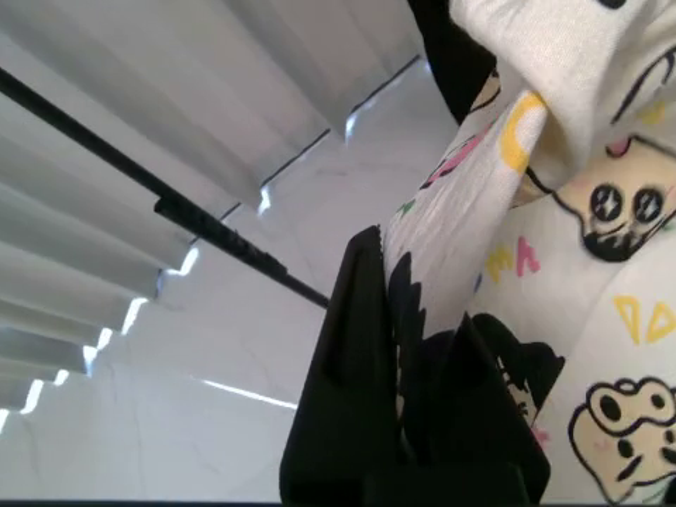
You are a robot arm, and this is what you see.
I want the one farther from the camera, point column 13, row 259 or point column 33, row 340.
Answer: point column 33, row 340
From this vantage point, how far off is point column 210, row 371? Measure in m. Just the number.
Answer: 1.45
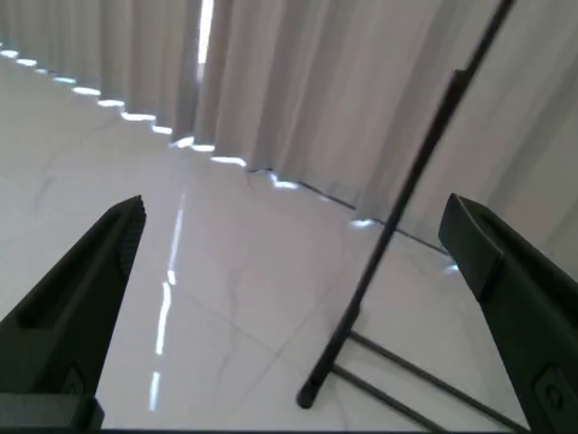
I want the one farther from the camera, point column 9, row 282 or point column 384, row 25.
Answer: point column 384, row 25
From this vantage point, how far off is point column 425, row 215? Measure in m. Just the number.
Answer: 1.62
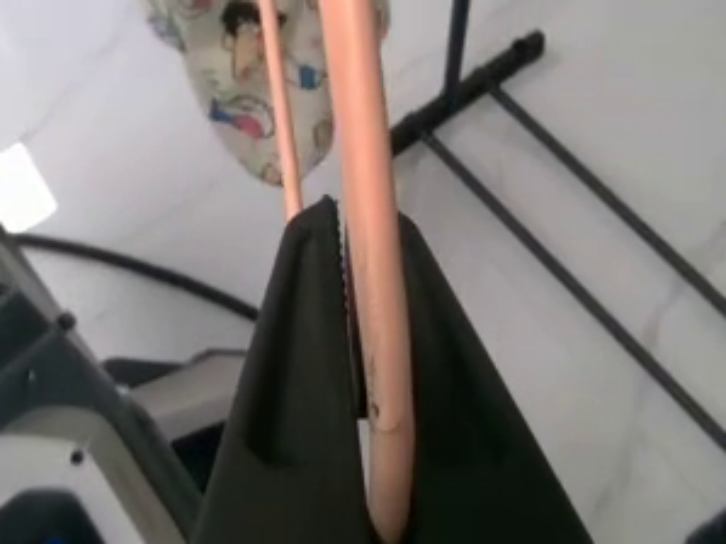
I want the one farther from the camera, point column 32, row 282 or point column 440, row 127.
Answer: point column 440, row 127
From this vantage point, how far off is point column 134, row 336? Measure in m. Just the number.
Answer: 1.17
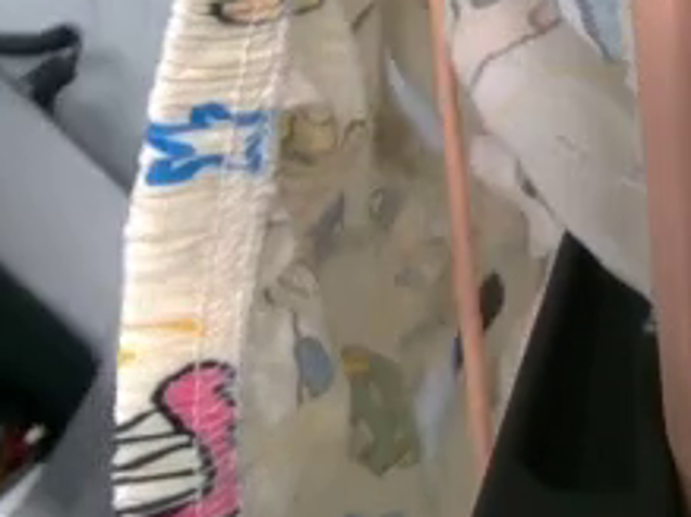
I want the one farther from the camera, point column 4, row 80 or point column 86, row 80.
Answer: point column 86, row 80
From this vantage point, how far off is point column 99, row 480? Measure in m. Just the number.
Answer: 0.82
